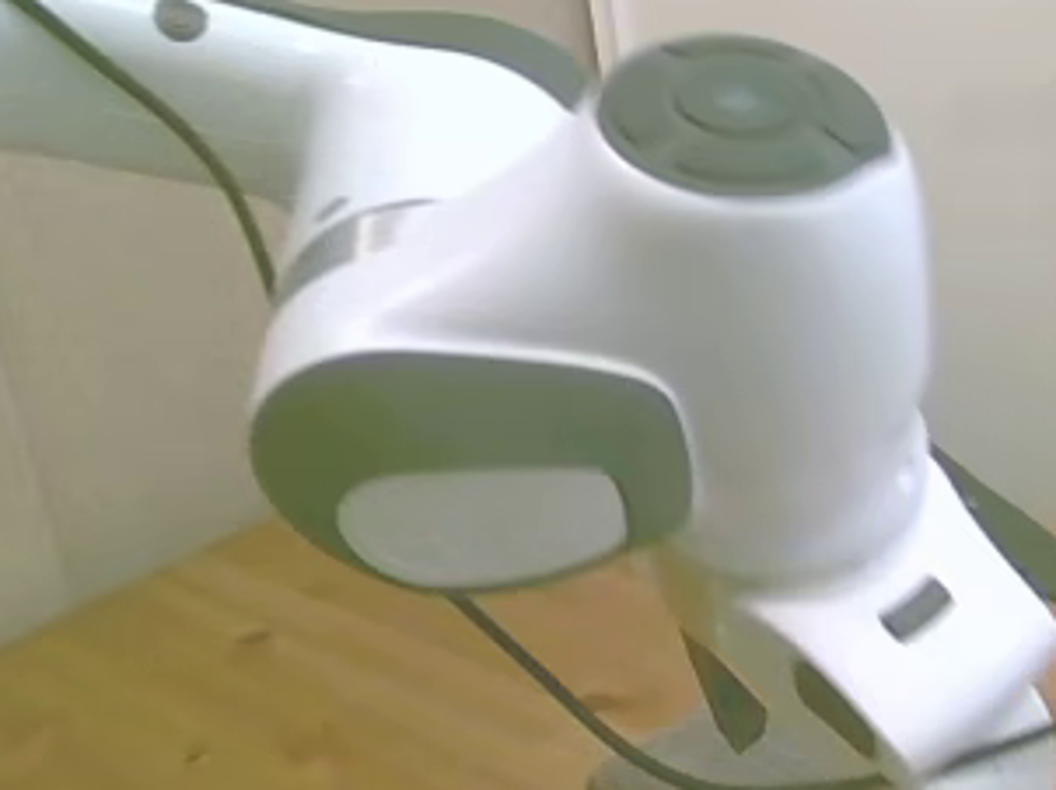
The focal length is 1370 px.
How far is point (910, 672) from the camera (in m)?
0.375
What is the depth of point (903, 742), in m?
0.367
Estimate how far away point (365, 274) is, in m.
0.341
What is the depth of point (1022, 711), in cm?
37.5
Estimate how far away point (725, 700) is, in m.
0.544
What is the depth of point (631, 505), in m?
0.325
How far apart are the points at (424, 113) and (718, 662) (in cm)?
25.6
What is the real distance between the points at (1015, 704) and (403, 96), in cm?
24.2
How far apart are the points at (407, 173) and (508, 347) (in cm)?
7.4
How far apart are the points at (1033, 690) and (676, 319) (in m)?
0.157
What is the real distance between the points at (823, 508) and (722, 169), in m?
0.100
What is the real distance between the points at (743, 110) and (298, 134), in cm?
15.6
